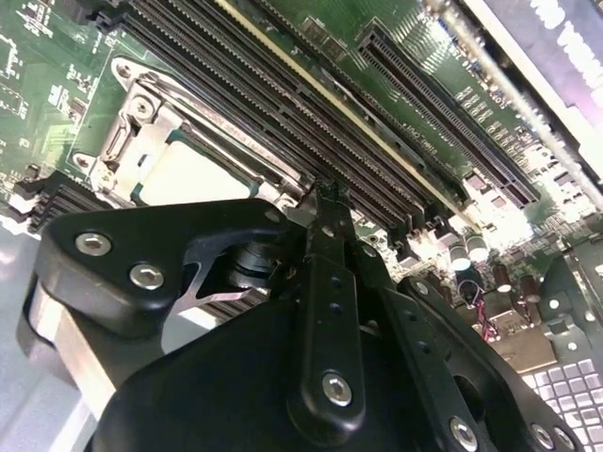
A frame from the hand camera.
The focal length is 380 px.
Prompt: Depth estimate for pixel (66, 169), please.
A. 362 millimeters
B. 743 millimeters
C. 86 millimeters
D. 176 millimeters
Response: D

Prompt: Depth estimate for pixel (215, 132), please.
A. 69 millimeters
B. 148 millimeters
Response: B

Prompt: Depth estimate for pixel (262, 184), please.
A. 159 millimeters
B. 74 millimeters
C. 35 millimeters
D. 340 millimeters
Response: A

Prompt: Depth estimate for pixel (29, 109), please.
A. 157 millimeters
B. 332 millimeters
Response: A

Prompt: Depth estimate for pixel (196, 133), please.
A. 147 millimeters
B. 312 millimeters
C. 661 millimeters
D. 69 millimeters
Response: A

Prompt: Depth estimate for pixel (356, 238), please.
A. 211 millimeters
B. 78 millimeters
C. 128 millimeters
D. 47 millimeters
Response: C

